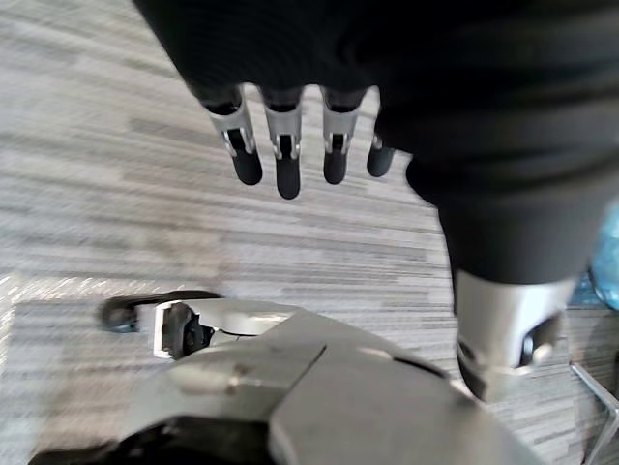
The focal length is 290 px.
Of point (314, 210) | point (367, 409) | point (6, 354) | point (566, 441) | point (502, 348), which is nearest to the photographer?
point (502, 348)

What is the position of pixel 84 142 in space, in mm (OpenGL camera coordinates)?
(-393, 165, -494)

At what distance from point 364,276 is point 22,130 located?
0.673m

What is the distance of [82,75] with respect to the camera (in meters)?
0.505

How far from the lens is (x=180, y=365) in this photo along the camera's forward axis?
0.135 m

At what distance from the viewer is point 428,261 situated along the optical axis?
77.9 cm

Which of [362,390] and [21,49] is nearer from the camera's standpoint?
[362,390]

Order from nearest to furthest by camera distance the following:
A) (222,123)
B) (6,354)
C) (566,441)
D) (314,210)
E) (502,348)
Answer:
1. (502,348)
2. (222,123)
3. (6,354)
4. (314,210)
5. (566,441)

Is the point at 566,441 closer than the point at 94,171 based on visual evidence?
No

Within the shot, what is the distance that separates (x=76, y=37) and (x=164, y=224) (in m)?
0.356

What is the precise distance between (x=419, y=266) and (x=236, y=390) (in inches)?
28.27

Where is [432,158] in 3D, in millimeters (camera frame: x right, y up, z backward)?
(19, 14, -48)

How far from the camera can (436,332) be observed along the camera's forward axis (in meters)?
0.760

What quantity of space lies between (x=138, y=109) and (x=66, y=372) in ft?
1.486

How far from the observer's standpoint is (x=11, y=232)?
1.459 ft

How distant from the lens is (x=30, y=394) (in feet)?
1.426

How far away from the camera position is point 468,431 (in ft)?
0.279

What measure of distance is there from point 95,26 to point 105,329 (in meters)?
0.532

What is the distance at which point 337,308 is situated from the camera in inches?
25.67

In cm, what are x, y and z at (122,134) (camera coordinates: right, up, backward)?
(-34.5, 18.8, -51.8)

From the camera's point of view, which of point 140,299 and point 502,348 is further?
point 140,299

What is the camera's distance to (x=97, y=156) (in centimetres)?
49.9

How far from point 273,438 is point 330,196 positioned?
619 millimetres
